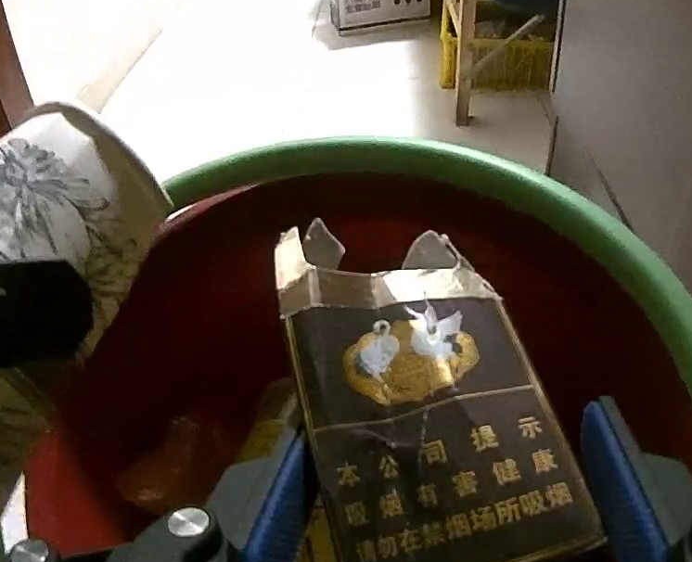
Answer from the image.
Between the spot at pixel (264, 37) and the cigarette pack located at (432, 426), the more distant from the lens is the spot at pixel (264, 37).
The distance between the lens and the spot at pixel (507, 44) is 42.9 inches.
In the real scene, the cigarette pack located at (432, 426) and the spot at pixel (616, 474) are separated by 1.5 inches, point to point.
